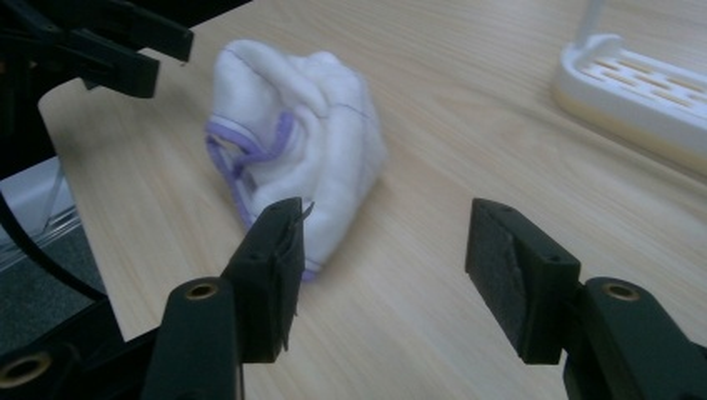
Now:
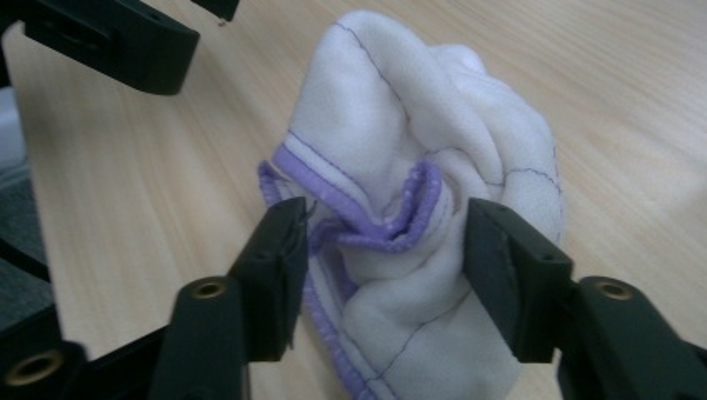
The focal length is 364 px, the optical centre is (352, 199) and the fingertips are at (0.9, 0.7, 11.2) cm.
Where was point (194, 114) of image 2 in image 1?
[170, 126]
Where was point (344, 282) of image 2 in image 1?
[252, 187]
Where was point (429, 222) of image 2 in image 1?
[287, 141]
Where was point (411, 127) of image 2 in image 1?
[280, 98]
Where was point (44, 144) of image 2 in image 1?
[73, 160]
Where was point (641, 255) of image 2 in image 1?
[460, 160]
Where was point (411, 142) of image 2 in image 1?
[281, 105]
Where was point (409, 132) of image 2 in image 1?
[280, 100]
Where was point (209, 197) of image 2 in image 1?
[182, 172]
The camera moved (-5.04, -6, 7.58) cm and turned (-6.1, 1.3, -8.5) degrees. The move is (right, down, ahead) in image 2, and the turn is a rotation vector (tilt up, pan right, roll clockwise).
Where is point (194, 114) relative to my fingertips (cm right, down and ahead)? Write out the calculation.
Match in image 1: (170, 126)
Lens distortion: small
Corrected for the turn = (170, 126) rotated by (6.1, -1.3, 8.5) degrees = (170, 55)
Disparity in y = 55 − 114 = -59 px
Pixels from centre = 55 − 199 = -144 px
Depth = (focal length × move down − pixels from centre × move ahead) ÷ disparity = (364 × (-6) − (-144) × 7.58) ÷ (-59) = (-2184 − (-1091.52)) ÷ (-59) = -1092.48 ÷ (-59) = 18.5 cm
Right of the camera = (x − centre x) × depth ÷ focal length = (194 − 352) × 18.5 ÷ 364 = -8.0 cm
Down from the camera = (y − centre y) × depth ÷ focal length = (114 − 199) × 18.5 ÷ 364 = -4.3 cm
Offset = (right, down, depth) − fingertips = (-8.0, -4.3, 18.5) − (0.9, 0.7, 11.2) = (-8.9, -5.0, 7.3) cm
Between the fingers? no
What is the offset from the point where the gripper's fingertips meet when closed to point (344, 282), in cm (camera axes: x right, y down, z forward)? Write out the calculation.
Match in image 1: (252, 187)
Lens distortion: small
Corrected for the turn = (252, 187) rotated by (6.1, -1.3, 8.5) degrees = (248, 132)
Disparity in y = 132 − 282 = -150 px
Pixels from centre = 132 − 199 = -67 px
Depth = (focal length × move down − pixels from centre × move ahead) ÷ disparity = (364 × (-6) − (-67) × 7.58) ÷ (-150) = (-2184 − (-507.86)) ÷ (-150) = -1676.14 ÷ (-150) = 11.2 cm
Right of the camera = (x − centre x) × depth ÷ focal length = (344 − 352) × 11.2 ÷ 364 = -0.2 cm
Down from the camera = (y − centre y) × depth ÷ focal length = (282 − 199) × 11.2 ÷ 364 = 2.6 cm
Offset = (right, down, depth) − fingertips = (-0.2, 2.6, 11.2) − (0.9, 0.7, 11.2) = (-1.1, 1.9, 0.0) cm
Between the fingers? maybe
